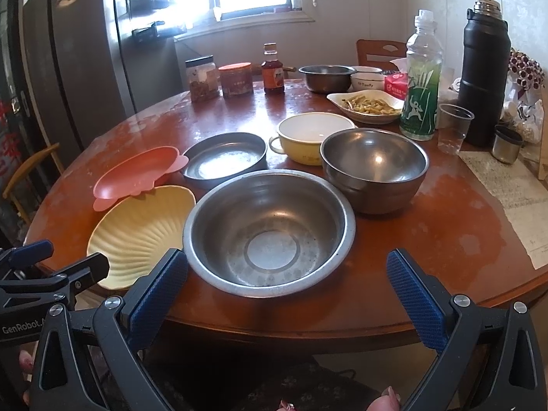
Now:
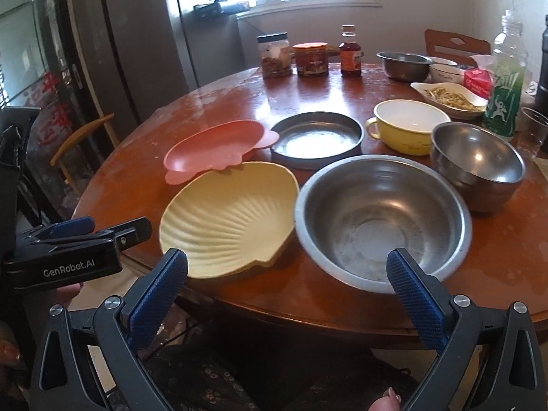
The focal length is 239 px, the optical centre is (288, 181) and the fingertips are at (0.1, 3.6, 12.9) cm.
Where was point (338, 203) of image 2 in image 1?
[229, 219]
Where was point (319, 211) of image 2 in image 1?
[210, 229]
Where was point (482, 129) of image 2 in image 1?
[385, 132]
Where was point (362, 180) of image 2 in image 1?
[252, 195]
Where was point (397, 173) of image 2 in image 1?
[286, 186]
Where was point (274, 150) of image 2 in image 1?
[186, 173]
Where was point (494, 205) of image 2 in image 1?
[395, 206]
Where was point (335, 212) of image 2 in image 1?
[227, 228]
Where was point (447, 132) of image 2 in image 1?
[342, 140]
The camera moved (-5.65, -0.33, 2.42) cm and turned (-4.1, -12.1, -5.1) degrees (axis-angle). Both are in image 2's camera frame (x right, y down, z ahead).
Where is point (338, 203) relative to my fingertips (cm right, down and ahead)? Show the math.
In image 1: (229, 219)
Lens distortion: small
Without the rotation = (229, 219) rotated by (4.1, 12.1, 5.1) degrees = (279, 198)
Parallax in x = 279 - 338 = -59 px
Pixels from centre = 279 - 288 = -9 px
Depth = (focal length * move right - pixels from centre * move ahead) / parallax = (239 * (-5.65) - (-9) * 2.42) / (-59) = (-1350.35 - (-21.78)) / (-59) = -1328.57 / (-59) = 22.5 cm
Right of the camera = (x - centre x) * depth / focal length = (338 - 288) * 22.5 / 239 = 4.7 cm
Down from the camera = (y - centre y) * depth / focal length = (203 - 181) * 22.5 / 239 = 2.1 cm
Offset = (right, down, depth) - fingertips = (4.7, 2.1, 22.5) - (0.1, 3.6, 12.9) = (4.6, -1.5, 9.6) cm
Between the fingers? no
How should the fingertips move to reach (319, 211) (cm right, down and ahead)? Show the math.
In image 1: (210, 229)
Lens distortion: too large to triangulate
Depth: about 20.7 cm
Right of the camera = (x - centre x) * depth / focal length = (319 - 288) * 20.7 / 239 = 2.7 cm
Down from the camera = (y - centre y) * depth / focal length = (211 - 181) * 20.7 / 239 = 2.6 cm
Offset = (right, down, depth) - fingertips = (2.7, 2.6, 20.7) - (0.1, 3.6, 12.9) = (2.6, -1.0, 7.8) cm
Between the fingers? no
